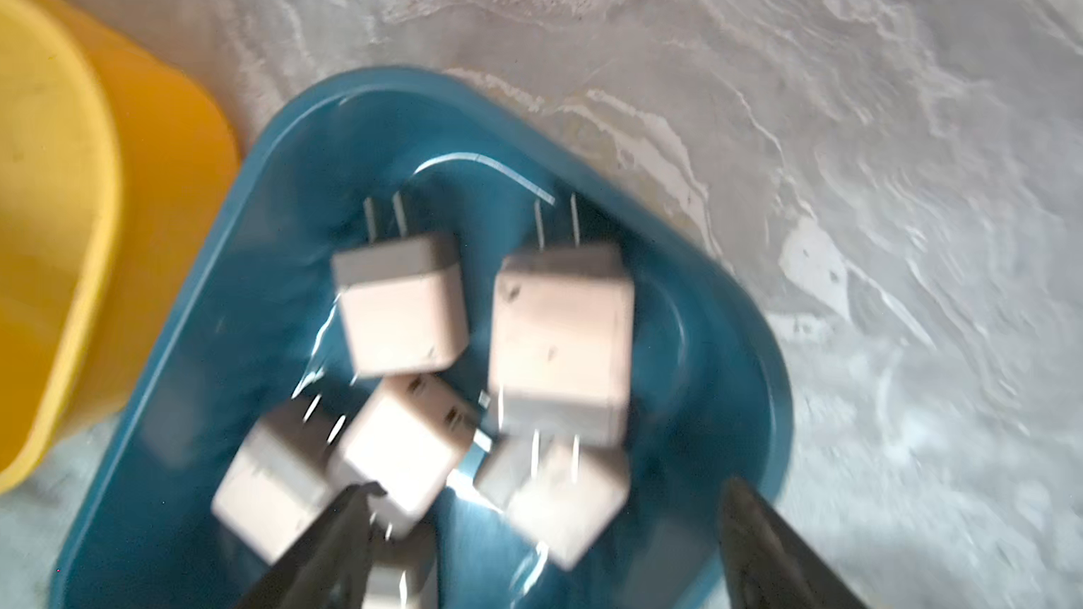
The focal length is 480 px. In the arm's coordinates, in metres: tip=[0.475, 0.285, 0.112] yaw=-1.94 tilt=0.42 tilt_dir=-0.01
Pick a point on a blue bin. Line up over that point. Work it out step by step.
Blue bin: pixel (381, 131)
Where the gripper would land: (580, 430)
Error right in the image ≈ -0.069 m
Error up in the image ≈ 0.081 m
Image right, in the arm's axes = (cos(yaw), sin(yaw)) = (cos(-1.94), sin(-1.94)) = (-0.361, -0.933)
Image up, in the arm's axes = (-sin(yaw), cos(yaw)) = (0.933, -0.361)
Move = error right × image right + error up × image up = -0.069 × (-0.361, -0.933) + 0.081 × (0.933, -0.361) = (0.100, 0.035) m
New position = tip + move = (0.475, 0.285) + (0.100, 0.035) = (0.575, 0.320) m
Distance to move = √(0.100² + 0.035²) = 0.106 m
Lined up already (within 0.02 m)? 0.106 ≥ 0.02, so no
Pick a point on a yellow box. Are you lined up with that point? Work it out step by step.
Yellow box: pixel (70, 155)
Where the gripper would land: (580, 430)
Error right in the image ≈ -0.236 m
Error up in the image ≈ 0.079 m
Image right, in the arm's axes = (cos(yaw), sin(yaw)) = (cos(-1.94), sin(-1.94)) = (-0.361, -0.933)
Image up, in the arm's axes = (-sin(yaw), cos(yaw)) = (0.933, -0.361)
Move = error right × image right + error up × image up = -0.236 × (-0.361, -0.933) + 0.079 × (0.933, -0.361) = (0.159, 0.192) m
New position = tip + move = (0.475, 0.285) + (0.159, 0.192) = (0.634, 0.477) m
Distance to move = √(0.159² + 0.192²) = 0.249 m
Lined up (within 0.02 m)? 0.249 ≥ 0.02, so no
